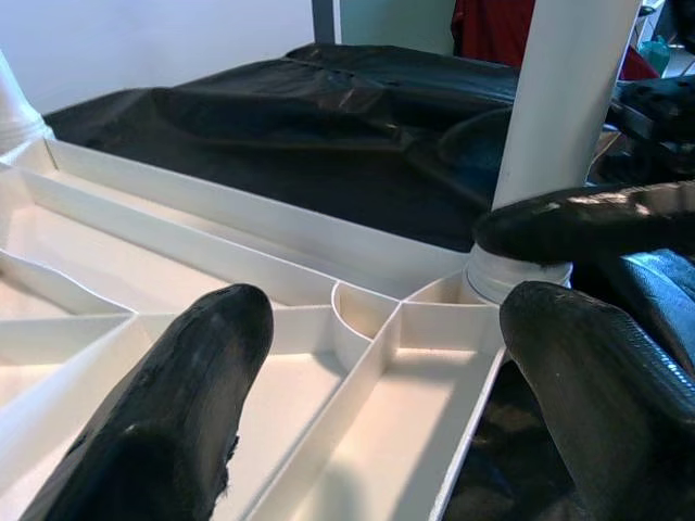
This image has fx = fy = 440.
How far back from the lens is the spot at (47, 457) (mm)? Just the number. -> 173
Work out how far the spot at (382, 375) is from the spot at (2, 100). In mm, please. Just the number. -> 381
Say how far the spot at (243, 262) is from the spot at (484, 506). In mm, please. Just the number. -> 165
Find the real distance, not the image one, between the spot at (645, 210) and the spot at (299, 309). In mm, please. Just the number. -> 142
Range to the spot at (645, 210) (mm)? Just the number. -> 154
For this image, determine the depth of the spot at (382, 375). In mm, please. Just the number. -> 193
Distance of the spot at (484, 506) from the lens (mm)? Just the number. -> 156
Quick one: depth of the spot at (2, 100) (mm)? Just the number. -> 355
